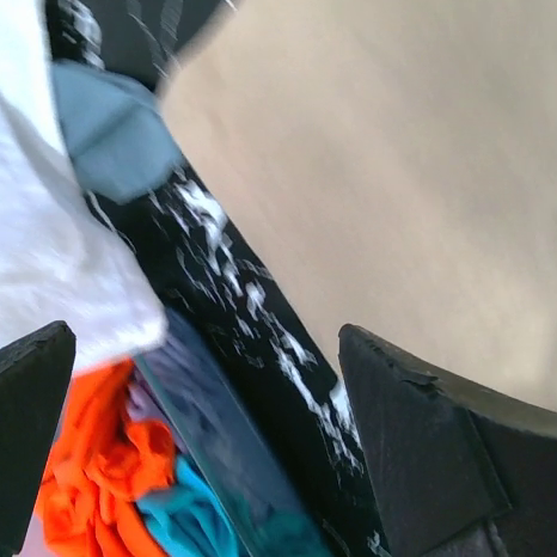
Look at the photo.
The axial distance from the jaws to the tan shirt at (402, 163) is 8.6 cm.
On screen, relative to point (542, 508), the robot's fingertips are higher.
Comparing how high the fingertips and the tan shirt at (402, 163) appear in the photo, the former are lower.
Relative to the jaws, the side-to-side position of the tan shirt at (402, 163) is 8.4 cm right.
